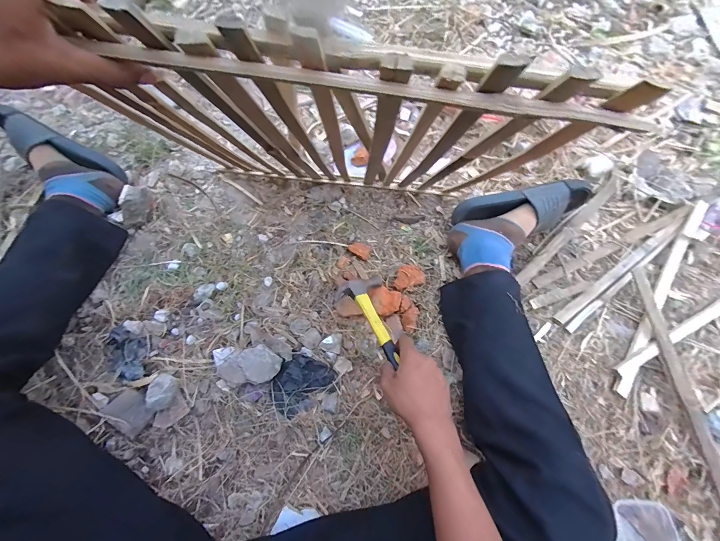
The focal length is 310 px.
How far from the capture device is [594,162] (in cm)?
68.3

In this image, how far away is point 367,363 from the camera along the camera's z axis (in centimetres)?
53.8

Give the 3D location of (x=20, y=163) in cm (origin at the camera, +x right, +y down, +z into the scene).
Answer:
(-72.5, -22.7, 67.1)

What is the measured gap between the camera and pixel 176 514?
1.415 ft

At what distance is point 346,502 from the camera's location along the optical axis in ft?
1.495

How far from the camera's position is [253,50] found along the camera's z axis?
8.26 inches

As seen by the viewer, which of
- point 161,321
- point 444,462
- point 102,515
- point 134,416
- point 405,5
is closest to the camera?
point 444,462

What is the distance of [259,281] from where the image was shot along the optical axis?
0.590m

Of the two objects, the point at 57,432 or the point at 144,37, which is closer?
the point at 144,37

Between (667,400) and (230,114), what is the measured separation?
789 mm

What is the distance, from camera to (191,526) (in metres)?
0.429

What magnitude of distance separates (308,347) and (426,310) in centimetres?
22.3

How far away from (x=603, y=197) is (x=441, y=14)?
62.8cm

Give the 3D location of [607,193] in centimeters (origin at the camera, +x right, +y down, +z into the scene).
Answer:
(52.5, -16.3, 66.7)

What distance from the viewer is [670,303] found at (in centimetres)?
61.6

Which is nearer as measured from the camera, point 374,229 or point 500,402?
point 500,402

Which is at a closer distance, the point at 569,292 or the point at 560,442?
the point at 560,442

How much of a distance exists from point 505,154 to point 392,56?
63.1 centimetres

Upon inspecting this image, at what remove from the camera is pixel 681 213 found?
26.68 inches

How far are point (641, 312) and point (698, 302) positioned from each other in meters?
0.131

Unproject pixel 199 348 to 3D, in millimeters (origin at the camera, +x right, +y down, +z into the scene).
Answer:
(-284, 138, 557)

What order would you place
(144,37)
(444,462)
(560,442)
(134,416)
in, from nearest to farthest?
(144,37), (444,462), (560,442), (134,416)

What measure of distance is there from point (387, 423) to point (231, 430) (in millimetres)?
253
